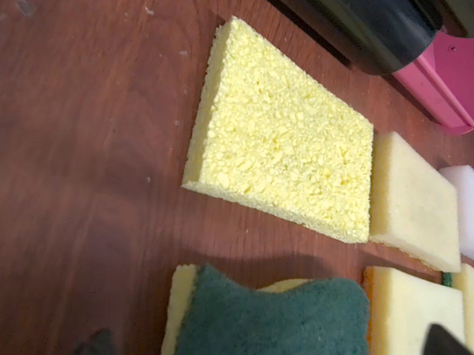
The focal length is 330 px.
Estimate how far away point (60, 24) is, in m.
0.116
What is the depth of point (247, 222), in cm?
15.6
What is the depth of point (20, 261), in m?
0.096
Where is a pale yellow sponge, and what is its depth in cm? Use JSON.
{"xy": [281, 142], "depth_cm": 16.0}
